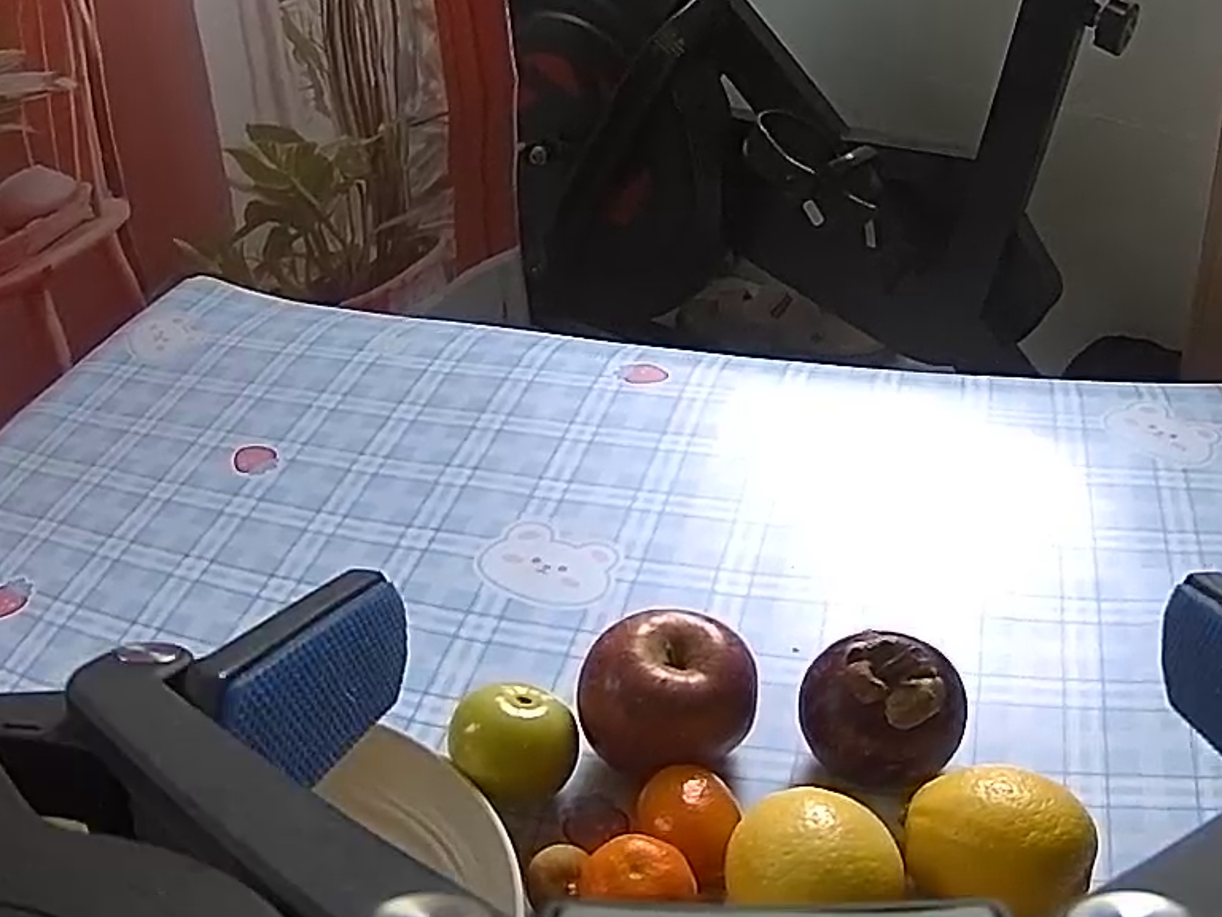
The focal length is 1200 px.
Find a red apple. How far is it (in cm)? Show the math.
Location: (669, 690)
Edges: (579, 716), (758, 673)
Size in pixels = √((758 − 579)² + (716 − 673)²) = 184 px
True size ≈ 6.2 cm
Distance from the camera = focal length × true size / size in pixels = 1200 × 6.2 / 184 = 40.4 cm
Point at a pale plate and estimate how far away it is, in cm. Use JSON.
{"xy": [438, 817], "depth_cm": 36.0}
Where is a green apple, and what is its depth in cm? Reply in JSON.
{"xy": [513, 737], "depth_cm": 37.0}
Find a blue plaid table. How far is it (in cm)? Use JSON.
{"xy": [947, 483], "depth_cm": 54.7}
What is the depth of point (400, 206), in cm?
127.4
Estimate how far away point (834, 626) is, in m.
0.46
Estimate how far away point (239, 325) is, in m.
0.67
